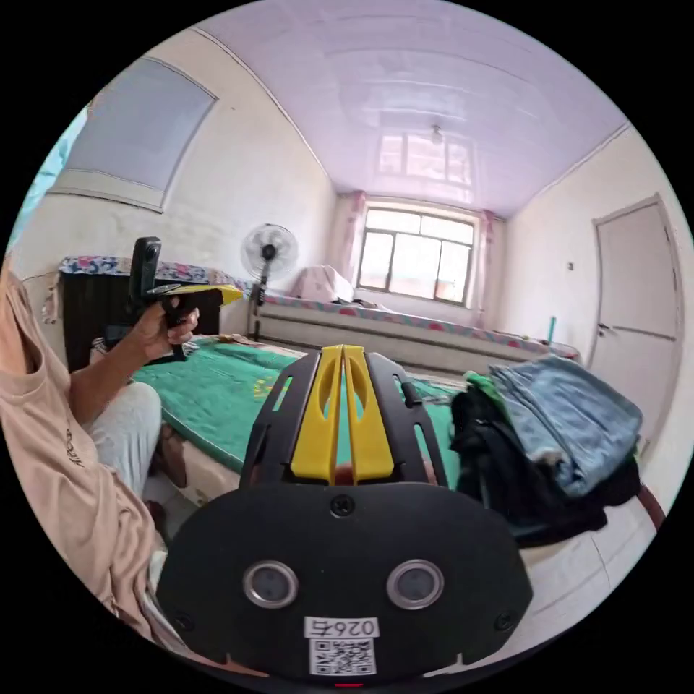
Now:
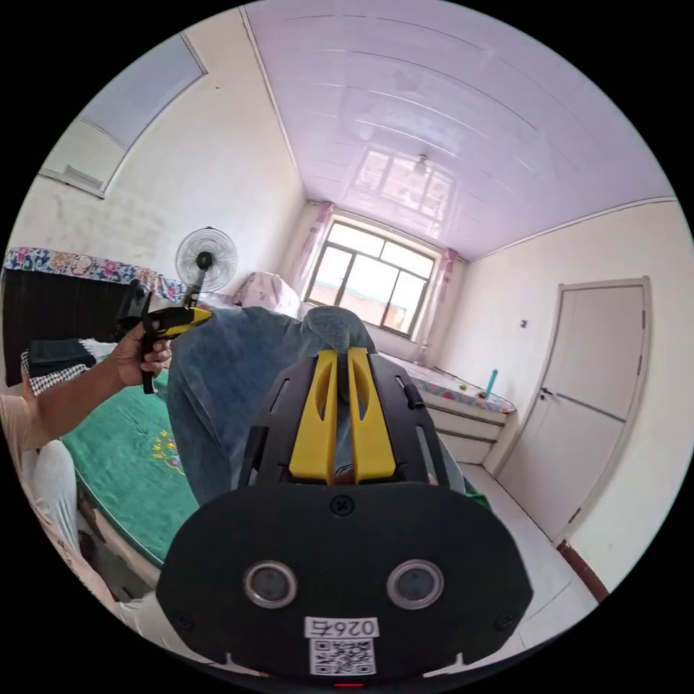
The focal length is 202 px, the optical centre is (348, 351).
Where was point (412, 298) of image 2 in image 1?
[459, 266]
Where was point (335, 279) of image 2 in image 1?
[381, 262]
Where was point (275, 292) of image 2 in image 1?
[329, 281]
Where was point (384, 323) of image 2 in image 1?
[437, 295]
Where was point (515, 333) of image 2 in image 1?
[564, 278]
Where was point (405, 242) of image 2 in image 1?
[441, 213]
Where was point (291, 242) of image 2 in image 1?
[333, 235]
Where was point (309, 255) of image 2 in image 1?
[352, 244]
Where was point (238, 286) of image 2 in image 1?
[294, 281]
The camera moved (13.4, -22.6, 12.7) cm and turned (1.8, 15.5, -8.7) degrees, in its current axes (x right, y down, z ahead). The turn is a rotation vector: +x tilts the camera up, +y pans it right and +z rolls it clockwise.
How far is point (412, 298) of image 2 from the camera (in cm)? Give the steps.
Same point in image 1: (459, 266)
Lens distortion: too large to triangulate
Depth by eye ≈ 392.0 cm
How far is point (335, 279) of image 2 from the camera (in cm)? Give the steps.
Same point in image 1: (381, 262)
Lens distortion: small
Corrected for the turn = (381, 262) rotated by (-1.8, -15.5, 8.7) degrees = (338, 273)
Parallax in y = 273 − 279 = -6 px, too small to triangulate
Depth by eye ≈ 380.4 cm
